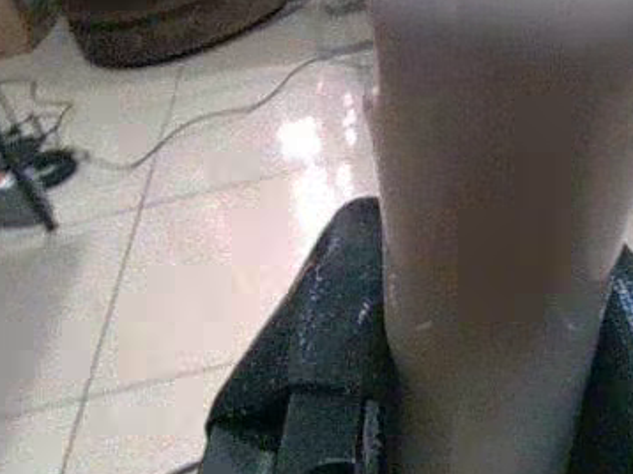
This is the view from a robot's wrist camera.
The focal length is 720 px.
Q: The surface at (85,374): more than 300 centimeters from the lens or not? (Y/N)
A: N
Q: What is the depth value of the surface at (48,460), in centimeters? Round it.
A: The camera is 106 centimeters from the surface at (48,460).
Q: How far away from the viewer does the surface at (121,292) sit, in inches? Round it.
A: That's 52 inches.
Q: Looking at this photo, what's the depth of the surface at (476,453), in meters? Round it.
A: About 0.07 meters from the camera.
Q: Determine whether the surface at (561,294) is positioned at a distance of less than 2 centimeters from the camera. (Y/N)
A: N
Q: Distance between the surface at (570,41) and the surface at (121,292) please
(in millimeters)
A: Roughly 1312 millimeters in a straight line.
